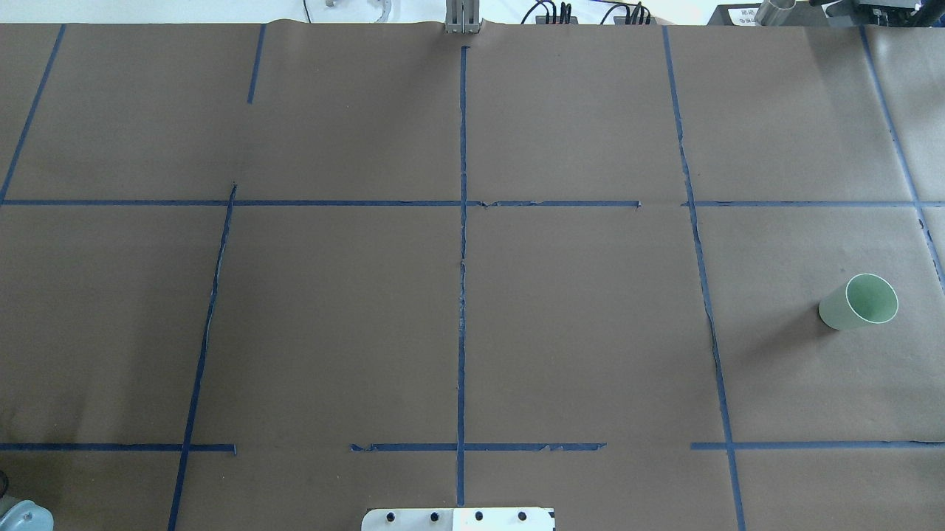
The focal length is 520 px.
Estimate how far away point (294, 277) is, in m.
0.849
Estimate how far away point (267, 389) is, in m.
0.785
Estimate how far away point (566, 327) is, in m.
0.820
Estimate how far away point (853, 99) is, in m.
0.980
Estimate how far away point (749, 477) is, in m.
0.743
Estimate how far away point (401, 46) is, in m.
1.020
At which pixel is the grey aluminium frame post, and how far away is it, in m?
(461, 16), 0.994 m
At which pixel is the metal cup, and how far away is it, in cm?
(771, 12), 107.4 cm
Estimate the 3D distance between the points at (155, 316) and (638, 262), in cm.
78.6
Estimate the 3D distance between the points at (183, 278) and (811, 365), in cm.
100.8
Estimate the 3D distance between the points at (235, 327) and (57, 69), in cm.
65.3
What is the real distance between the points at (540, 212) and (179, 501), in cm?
69.9
